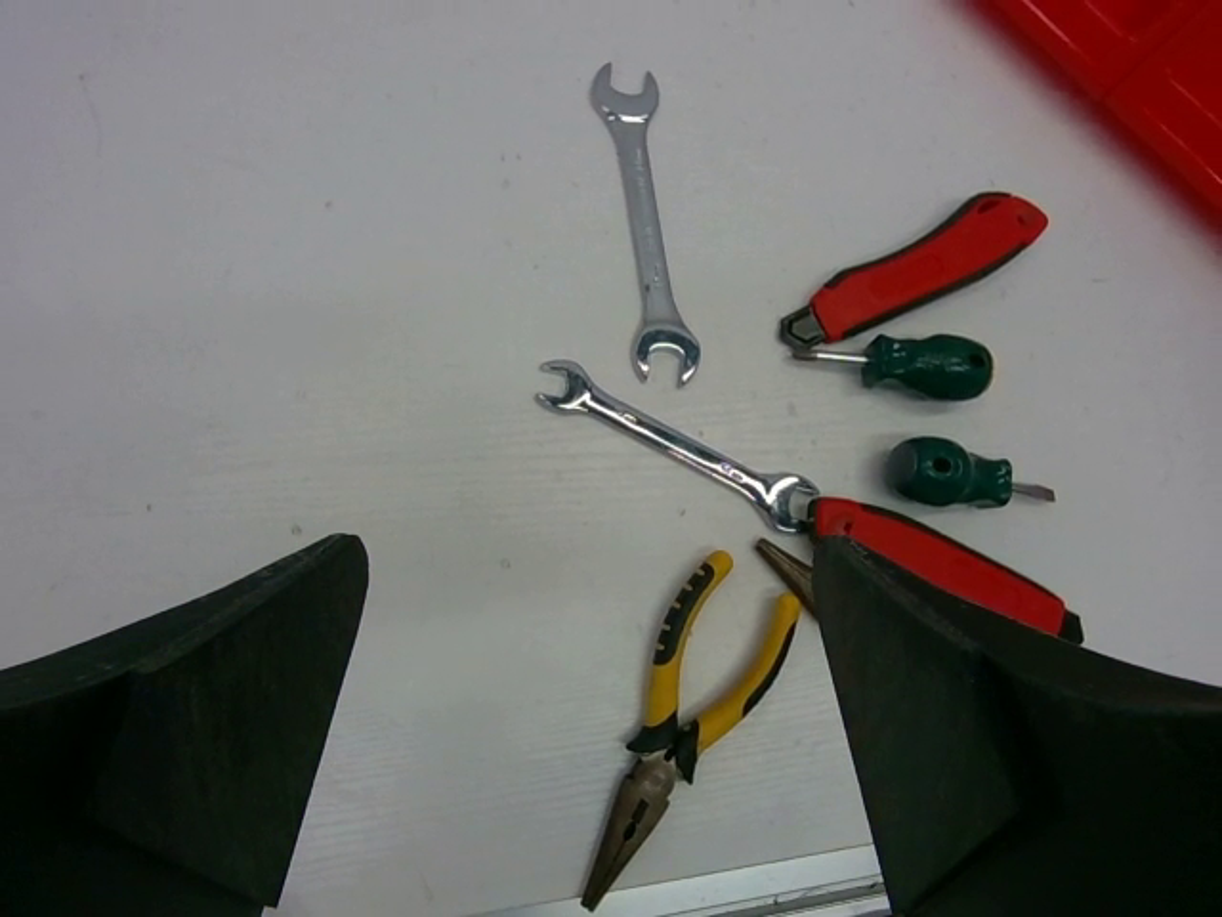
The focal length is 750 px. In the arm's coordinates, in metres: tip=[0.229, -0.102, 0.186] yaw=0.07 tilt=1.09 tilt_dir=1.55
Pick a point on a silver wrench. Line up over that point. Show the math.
Silver wrench: at (774, 495)
Going straight down, the gripper lands at: (532, 587)
Offset right in the picture ~ 0.114 m
Offset up in the picture ~ 0.043 m
Picture right, in the arm's axes = (cos(yaw), sin(yaw)) = (cos(0.07), sin(0.07)) = (0.998, 0.070)
Picture up, in the arm's axes = (-sin(yaw), cos(yaw)) = (-0.070, 0.998)
Move = offset right * picture right + offset up * picture up = 0.114 * (0.998, 0.070) + 0.043 * (-0.070, 0.998) = (0.111, 0.051) m
Target = tip + move = (0.229, -0.102) + (0.111, 0.051) = (0.340, -0.051) m
Distance to move = sqrt(0.111**2 + 0.051**2) = 0.122 m
Lined up before the move (within 0.02 m)? 0.122 >= 0.02, so no
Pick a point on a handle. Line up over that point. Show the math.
Handle: at (995, 224)
Going straight down, the gripper lands at: (532, 587)
Offset right in the picture ~ 0.235 m
Offset up in the picture ~ 0.185 m
Picture right, in the arm's axes = (cos(yaw), sin(yaw)) = (cos(0.07), sin(0.07)) = (0.998, 0.070)
Picture up, in the arm's axes = (-sin(yaw), cos(yaw)) = (-0.070, 0.998)
Move = offset right * picture right + offset up * picture up = 0.235 * (0.998, 0.070) + 0.185 * (-0.070, 0.998) = (0.222, 0.201) m
Target = tip + move = (0.229, -0.102) + (0.222, 0.201) = (0.451, 0.099) m
Distance to move = sqrt(0.222**2 + 0.201**2) = 0.299 m
Lined up before the move (within 0.02 m)? 0.299 >= 0.02, so no
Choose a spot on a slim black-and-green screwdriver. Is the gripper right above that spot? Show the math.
Slim black-and-green screwdriver: at (948, 367)
Going straight down, the gripper lands at: (532, 587)
Offset right in the picture ~ 0.195 m
Offset up in the picture ~ 0.103 m
Picture right, in the arm's axes = (cos(yaw), sin(yaw)) = (cos(0.07), sin(0.07)) = (0.998, 0.070)
Picture up, in the arm's axes = (-sin(yaw), cos(yaw)) = (-0.070, 0.998)
Move = offset right * picture right + offset up * picture up = 0.195 * (0.998, 0.070) + 0.103 * (-0.070, 0.998) = (0.187, 0.116) m
Target = tip + move = (0.229, -0.102) + (0.187, 0.116) = (0.416, 0.014) m
Distance to move = sqrt(0.187**2 + 0.116**2) = 0.220 m
Lined up (within 0.02 m)? 0.220 >= 0.02, so no
